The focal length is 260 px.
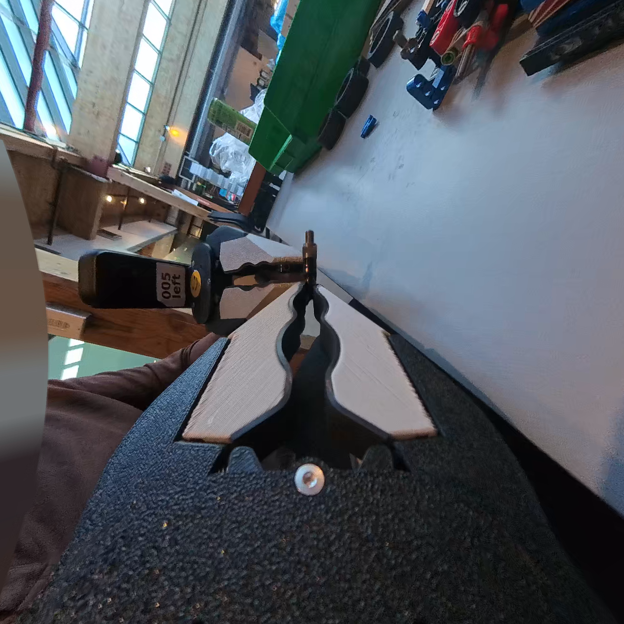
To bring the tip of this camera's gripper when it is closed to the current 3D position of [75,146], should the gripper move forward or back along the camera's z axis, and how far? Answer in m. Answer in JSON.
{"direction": "forward", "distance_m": 3.897}

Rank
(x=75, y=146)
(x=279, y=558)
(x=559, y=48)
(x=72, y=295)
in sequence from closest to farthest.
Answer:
(x=279, y=558) → (x=559, y=48) → (x=72, y=295) → (x=75, y=146)

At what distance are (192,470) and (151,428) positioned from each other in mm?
17

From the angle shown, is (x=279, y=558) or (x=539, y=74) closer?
(x=279, y=558)

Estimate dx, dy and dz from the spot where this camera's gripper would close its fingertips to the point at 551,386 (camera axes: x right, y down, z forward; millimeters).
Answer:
(67, 35, -80)

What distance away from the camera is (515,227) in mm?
96

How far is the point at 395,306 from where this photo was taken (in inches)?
5.51

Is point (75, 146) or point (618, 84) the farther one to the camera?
point (75, 146)

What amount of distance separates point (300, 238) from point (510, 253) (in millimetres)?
289

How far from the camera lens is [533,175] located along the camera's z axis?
97 millimetres

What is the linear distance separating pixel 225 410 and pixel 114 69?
19.576ft

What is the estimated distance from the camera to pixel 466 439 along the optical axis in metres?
0.063

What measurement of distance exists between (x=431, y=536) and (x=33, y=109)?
5779 mm

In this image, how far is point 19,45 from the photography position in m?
3.599

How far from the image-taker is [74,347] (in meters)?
3.185

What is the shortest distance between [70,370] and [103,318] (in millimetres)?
3085

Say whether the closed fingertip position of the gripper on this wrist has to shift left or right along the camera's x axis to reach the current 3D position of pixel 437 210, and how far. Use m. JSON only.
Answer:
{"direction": "right", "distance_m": 0.066}

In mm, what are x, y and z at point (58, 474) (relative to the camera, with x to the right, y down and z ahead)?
(-238, 152, 245)

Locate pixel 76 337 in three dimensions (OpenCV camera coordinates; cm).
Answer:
(-64.7, 7.0, 72.0)

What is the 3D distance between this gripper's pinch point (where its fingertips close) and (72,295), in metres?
0.881

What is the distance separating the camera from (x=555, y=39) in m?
0.094

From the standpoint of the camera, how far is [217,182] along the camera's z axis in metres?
3.943

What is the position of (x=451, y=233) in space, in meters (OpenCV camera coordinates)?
(0.065, -0.037, 0.122)

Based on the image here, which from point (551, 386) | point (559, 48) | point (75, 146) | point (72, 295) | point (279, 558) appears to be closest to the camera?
point (279, 558)

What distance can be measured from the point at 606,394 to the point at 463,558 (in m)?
0.055

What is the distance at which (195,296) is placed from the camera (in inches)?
9.87
